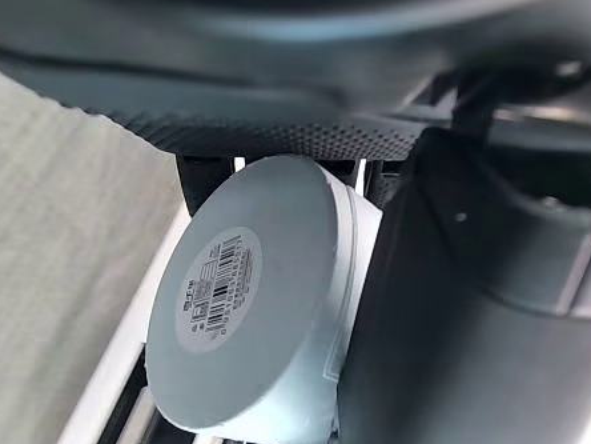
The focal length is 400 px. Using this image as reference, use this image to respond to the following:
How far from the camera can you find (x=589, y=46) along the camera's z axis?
4.6 centimetres

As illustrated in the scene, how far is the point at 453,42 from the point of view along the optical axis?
47 mm

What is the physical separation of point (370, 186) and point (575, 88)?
78 millimetres

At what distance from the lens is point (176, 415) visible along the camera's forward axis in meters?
0.084

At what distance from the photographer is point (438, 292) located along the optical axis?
0.048 m

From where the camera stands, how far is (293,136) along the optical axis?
0.090m

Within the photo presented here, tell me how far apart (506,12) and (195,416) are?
0.273 ft

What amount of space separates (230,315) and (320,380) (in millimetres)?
26

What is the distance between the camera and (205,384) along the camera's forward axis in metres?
0.081

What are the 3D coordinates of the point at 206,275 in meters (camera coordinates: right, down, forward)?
(-0.022, 0.014, 0.100)

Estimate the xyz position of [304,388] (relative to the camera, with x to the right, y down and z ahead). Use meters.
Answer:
(0.002, 0.030, 0.068)

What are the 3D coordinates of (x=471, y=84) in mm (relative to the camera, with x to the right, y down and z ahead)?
(22, -17, 52)

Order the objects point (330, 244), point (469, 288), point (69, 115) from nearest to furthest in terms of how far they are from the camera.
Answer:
point (469, 288)
point (330, 244)
point (69, 115)

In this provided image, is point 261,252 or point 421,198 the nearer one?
point 421,198

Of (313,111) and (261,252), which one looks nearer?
(313,111)

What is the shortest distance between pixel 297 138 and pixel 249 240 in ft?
0.083

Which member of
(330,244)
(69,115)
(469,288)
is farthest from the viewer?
(69,115)

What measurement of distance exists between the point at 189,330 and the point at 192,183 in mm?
51

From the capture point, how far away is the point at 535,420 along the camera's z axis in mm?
46

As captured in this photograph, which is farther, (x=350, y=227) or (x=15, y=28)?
(x=350, y=227)

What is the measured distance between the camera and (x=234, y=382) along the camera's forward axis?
0.074m

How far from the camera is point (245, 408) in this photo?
69 mm

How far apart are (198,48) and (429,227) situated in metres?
0.035
